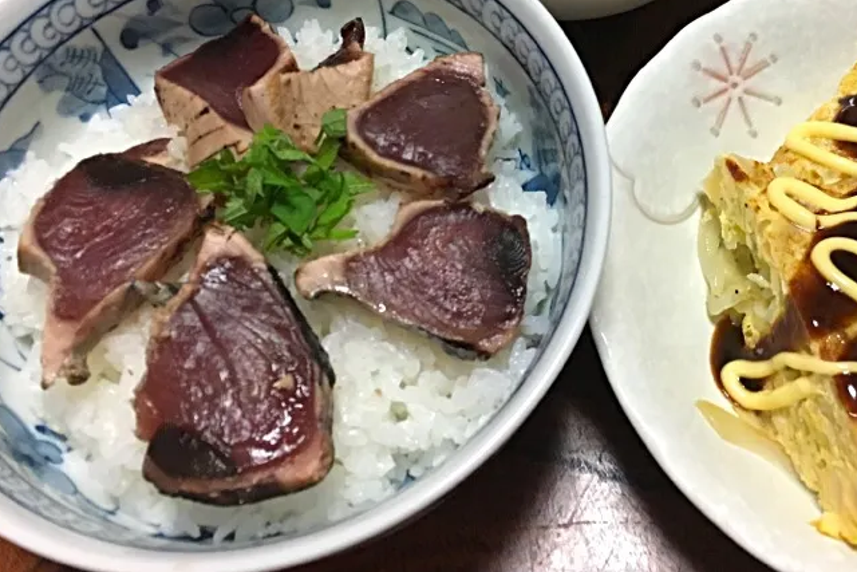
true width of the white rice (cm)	12
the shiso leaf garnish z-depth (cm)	28
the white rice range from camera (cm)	28
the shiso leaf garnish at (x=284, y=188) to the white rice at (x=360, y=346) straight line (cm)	4
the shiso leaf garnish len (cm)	4
